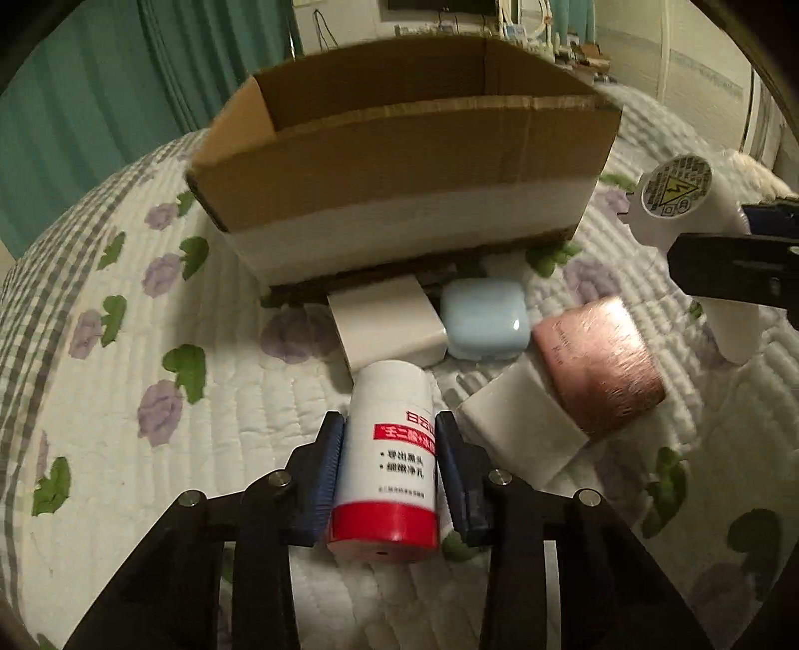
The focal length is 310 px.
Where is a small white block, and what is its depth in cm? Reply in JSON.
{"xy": [389, 319], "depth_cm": 15.6}
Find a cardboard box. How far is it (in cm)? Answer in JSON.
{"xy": [378, 152], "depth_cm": 10.6}
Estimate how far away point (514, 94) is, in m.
0.180
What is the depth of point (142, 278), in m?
0.194
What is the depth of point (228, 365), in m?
0.160
